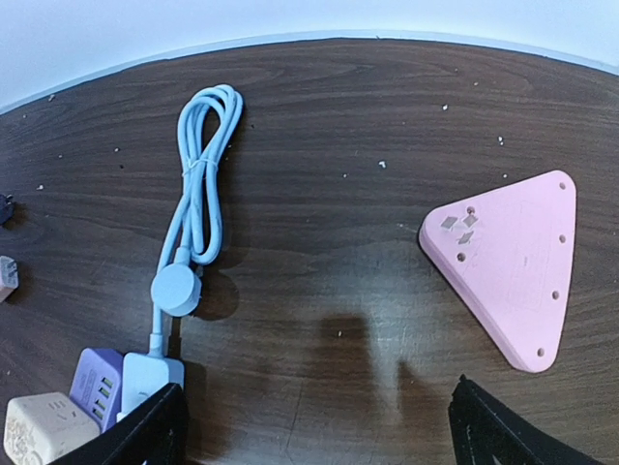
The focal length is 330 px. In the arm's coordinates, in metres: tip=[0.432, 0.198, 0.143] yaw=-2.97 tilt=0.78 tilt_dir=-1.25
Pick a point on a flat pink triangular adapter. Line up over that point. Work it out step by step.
Flat pink triangular adapter: pixel (508, 263)
Going straight down, the gripper lands at: (347, 374)
Gap right in the image ~ 0.113 m
Gap up in the image ~ 0.064 m
Image right, in the arm's axes = (cos(yaw), sin(yaw)) = (cos(-2.97), sin(-2.97)) = (-0.985, -0.171)
Image up, in the arm's axes = (-sin(yaw), cos(yaw)) = (0.171, -0.985)
Move = gap right * image right + gap up * image up = 0.113 * (-0.985, -0.171) + 0.064 * (0.171, -0.985) = (-0.100, -0.082) m
Target = tip + move = (0.432, 0.198) + (-0.100, -0.082) = (0.332, 0.116) m
Distance to move = sqrt((-0.100)**2 + (-0.082)**2) = 0.129 m
Lined up before moving (within 0.02 m)? 0.129 >= 0.02, so no
